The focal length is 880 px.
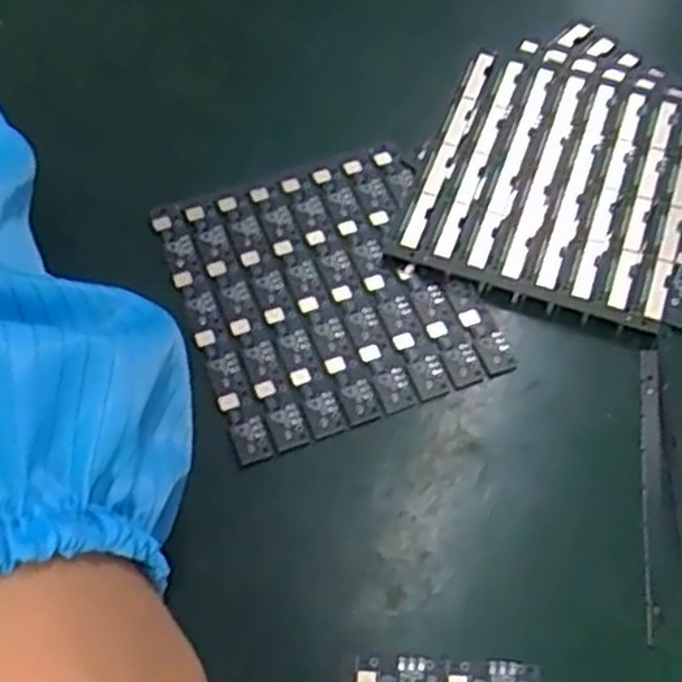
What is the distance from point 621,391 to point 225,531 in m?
0.134

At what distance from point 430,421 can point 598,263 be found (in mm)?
83

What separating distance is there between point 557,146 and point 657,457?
0.400 feet

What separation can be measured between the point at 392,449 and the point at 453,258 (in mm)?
72

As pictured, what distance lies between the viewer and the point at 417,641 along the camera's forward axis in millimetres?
246

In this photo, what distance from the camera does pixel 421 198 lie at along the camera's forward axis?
0.316 metres

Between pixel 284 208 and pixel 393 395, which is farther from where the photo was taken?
pixel 284 208

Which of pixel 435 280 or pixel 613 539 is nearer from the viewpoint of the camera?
pixel 613 539

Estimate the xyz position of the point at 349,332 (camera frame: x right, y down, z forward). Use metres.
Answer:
(0.003, -0.003, 0.296)

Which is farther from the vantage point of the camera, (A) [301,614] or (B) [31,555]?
(A) [301,614]

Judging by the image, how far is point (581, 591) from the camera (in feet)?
0.829

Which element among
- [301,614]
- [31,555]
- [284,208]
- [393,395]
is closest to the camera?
[31,555]

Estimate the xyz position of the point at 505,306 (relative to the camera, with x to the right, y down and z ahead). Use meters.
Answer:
(0.057, -0.012, 0.302)

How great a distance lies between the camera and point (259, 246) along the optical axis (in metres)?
0.313

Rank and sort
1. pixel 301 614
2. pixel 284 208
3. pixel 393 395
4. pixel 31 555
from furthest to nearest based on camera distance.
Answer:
pixel 284 208
pixel 393 395
pixel 301 614
pixel 31 555

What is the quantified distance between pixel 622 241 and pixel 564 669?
14.6 cm

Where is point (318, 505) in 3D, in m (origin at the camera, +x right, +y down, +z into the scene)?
(-0.007, 0.050, 0.268)

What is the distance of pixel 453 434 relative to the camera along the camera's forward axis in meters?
0.278

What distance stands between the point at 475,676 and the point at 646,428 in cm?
9.6

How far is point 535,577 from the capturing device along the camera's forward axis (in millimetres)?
255

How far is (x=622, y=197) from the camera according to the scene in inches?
12.43

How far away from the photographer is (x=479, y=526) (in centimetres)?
26.3

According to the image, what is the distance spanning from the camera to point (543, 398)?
0.283m
